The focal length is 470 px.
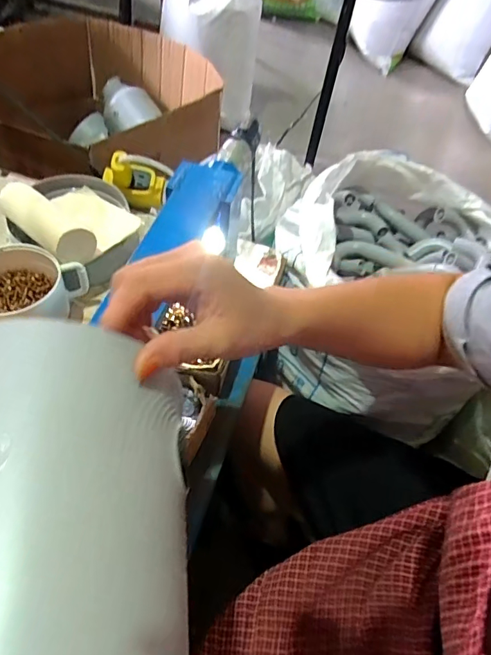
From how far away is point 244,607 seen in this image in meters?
0.507

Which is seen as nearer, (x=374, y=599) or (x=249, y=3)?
(x=374, y=599)

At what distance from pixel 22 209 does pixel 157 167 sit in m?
0.203

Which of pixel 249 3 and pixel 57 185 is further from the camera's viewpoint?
pixel 249 3

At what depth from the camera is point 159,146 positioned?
105.8 centimetres

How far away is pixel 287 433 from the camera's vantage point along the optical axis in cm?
66.0

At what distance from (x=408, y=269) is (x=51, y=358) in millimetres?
590

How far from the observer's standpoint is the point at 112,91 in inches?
56.43

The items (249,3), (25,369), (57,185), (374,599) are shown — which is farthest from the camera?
(249,3)

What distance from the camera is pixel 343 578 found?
516 millimetres

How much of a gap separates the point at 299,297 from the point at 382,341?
92 millimetres

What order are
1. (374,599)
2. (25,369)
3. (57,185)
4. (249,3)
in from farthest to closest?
(249,3), (57,185), (374,599), (25,369)

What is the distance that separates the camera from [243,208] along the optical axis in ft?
3.167

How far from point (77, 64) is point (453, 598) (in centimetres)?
167.9

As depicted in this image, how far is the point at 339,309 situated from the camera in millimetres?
363

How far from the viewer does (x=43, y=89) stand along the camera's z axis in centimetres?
154.9

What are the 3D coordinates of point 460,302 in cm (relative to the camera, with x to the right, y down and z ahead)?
(17.6, -1.9, 40.1)

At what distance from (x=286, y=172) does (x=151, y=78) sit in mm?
658

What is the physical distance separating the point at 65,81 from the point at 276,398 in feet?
4.487

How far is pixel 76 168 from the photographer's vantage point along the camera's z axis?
990mm

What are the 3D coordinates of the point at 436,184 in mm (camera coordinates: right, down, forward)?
(318, -238, 820)

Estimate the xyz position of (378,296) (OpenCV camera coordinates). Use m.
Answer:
(0.106, -0.023, 0.391)
